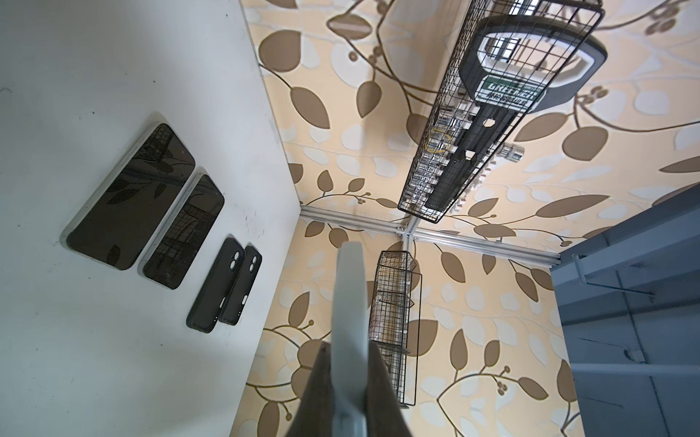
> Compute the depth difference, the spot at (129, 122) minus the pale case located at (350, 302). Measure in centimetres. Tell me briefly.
It's 16.8 centimeters deeper.
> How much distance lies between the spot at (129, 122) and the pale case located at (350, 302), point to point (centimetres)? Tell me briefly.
Roughly 30.1 centimeters.
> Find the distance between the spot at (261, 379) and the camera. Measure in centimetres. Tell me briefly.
Its depth is about 71.2 centimeters.
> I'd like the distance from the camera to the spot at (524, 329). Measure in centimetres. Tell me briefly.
Close to 78.7 centimeters.
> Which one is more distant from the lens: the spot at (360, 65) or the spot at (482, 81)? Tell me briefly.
The spot at (360, 65).
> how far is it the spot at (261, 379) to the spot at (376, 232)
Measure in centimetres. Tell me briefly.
That's roughly 57.8 centimeters.
